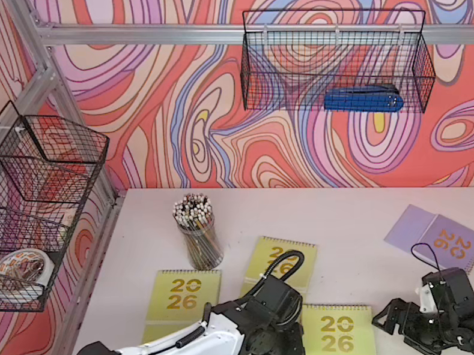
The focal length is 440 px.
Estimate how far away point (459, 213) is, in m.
1.186
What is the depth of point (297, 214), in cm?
125.3
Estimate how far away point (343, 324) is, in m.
0.928
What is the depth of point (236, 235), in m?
1.129
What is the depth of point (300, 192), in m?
1.254
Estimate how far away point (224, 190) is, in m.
1.261
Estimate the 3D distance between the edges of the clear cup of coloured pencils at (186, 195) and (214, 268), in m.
0.196
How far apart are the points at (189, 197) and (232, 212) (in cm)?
29.5
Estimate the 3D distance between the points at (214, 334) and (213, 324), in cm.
2.0
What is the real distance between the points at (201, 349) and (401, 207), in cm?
79.5
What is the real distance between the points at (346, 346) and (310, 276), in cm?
20.9
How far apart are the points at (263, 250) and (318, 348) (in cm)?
30.4
